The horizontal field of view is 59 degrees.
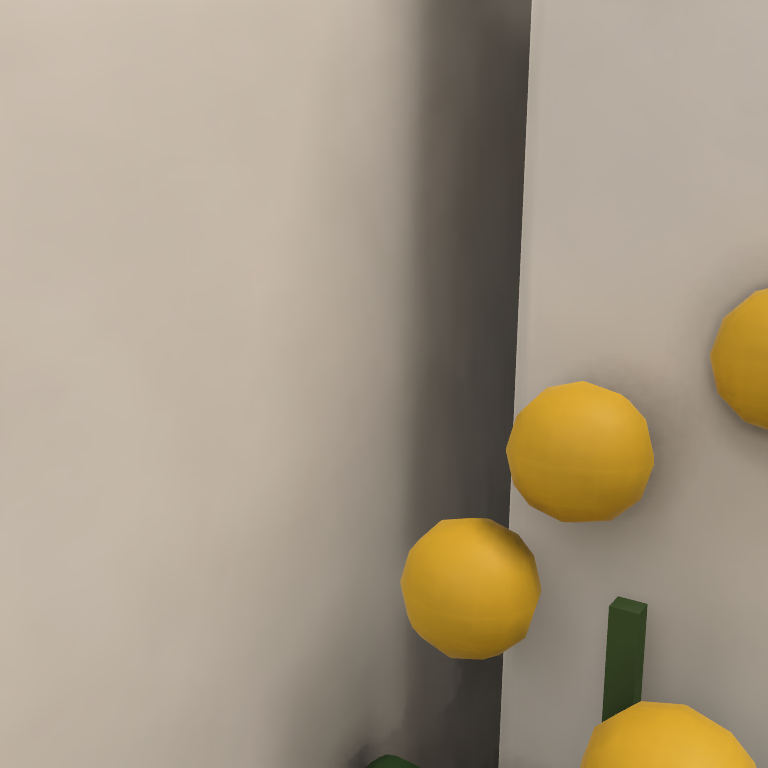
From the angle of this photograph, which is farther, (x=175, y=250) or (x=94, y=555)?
(x=175, y=250)

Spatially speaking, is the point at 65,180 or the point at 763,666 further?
the point at 763,666

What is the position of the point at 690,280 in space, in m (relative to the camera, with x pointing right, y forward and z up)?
(0.220, 0.487, 0.074)

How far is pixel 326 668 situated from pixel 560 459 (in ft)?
1.031

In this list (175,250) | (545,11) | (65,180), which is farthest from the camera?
(545,11)

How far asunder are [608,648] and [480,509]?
0.365m

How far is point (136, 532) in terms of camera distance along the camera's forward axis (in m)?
0.432

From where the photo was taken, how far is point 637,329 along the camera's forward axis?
1.677 ft

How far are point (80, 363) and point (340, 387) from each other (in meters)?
0.239

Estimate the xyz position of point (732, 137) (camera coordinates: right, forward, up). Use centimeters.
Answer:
(23.8, 46.4, 16.9)

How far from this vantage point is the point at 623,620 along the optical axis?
0.455m

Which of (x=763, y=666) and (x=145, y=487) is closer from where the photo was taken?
(x=145, y=487)

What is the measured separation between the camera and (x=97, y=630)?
1.364 ft

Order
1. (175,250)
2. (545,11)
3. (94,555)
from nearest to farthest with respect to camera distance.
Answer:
(94,555) → (175,250) → (545,11)

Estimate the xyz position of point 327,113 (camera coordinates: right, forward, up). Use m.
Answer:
(-0.045, 0.543, 0.217)

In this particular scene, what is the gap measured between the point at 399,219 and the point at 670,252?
0.248 meters

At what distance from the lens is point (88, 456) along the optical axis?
1.316 feet

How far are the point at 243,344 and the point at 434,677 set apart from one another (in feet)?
1.575

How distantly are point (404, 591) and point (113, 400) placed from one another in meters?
0.234

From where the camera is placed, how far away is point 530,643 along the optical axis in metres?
0.585

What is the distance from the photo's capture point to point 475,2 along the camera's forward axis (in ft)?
2.341

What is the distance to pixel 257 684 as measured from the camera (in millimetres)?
534

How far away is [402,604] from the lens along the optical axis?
698 mm
